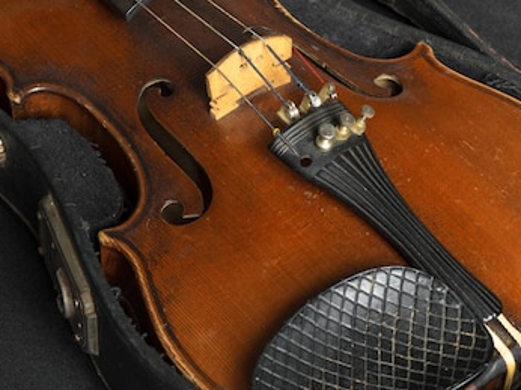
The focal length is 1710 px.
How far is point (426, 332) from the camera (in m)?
0.669
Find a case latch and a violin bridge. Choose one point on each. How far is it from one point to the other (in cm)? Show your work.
Case latch: at (68, 276), depth ≈ 71.5 cm
Violin bridge: at (247, 73), depth ≈ 73.2 cm
Gap across the image ≈ 11.4 cm
Depth gap = 73.2 - 71.5 = 1.7 cm
Total distance = √(gap across the image² + depth gap²) = √(11.4² + 1.7²) = 11.5 cm
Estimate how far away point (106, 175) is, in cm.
75.0
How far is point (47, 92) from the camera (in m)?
0.758
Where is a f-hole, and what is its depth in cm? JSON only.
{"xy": [173, 154], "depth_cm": 72.9}
